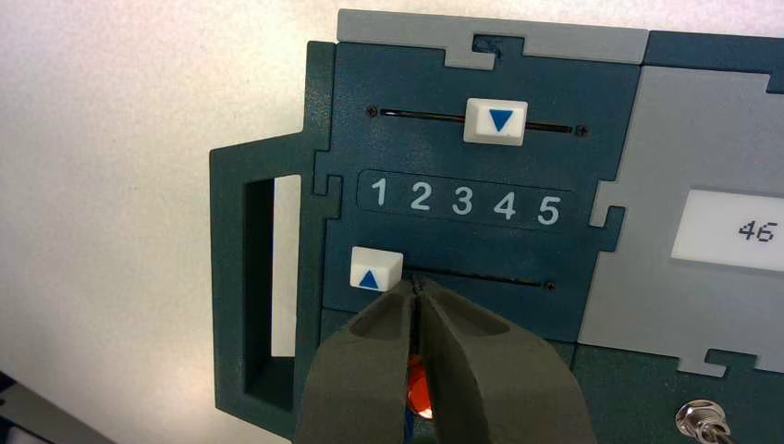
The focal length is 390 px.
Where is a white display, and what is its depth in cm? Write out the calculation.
Pixel: (730, 232)
Endpoints: (727, 264), (735, 193)
Span in the image = sqrt((735 - 727)^2 + (264 - 193)^2) = 71 px
True span ≈ 2.5 cm
Distance = focal length * true span / span in the image = 390 * 2.5 / 71 = 13.7 cm
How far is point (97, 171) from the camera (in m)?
0.25
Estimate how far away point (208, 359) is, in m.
0.28
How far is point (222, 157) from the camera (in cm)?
14.9
